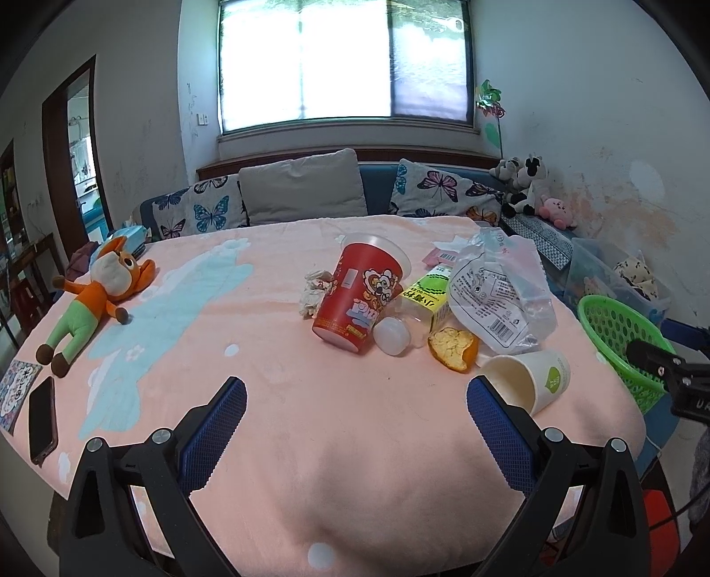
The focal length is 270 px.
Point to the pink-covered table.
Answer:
[275, 399]

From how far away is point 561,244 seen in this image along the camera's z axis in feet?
2.994

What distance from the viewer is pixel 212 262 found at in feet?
1.688

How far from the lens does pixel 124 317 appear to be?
0.346 metres

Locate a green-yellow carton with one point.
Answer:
[425,294]

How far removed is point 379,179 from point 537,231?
0.833 m

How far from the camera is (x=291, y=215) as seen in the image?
4.039 feet

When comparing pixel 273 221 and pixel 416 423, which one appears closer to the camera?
pixel 416 423

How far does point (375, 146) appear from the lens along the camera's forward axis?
163.3 centimetres

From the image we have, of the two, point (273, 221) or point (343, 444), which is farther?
point (273, 221)

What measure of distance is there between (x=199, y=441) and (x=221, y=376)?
23.3cm

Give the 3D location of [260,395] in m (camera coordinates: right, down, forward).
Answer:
(-0.095, 0.094, 0.254)

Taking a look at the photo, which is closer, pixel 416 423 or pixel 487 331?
pixel 416 423

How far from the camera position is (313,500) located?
168 millimetres

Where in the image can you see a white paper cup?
[527, 381]

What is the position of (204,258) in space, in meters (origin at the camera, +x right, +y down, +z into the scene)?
(-0.327, -0.095, 0.532)

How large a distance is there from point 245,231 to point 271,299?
34.7 cm

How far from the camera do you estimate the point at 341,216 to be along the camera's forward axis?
1.242 metres

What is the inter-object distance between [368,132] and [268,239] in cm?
162.9

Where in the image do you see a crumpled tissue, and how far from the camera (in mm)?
[313,291], 337 mm

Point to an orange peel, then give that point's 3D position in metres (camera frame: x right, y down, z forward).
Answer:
(452, 349), at (0.103, 0.049, 0.271)

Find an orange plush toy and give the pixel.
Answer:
[95, 292]

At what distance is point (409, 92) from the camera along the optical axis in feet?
5.375
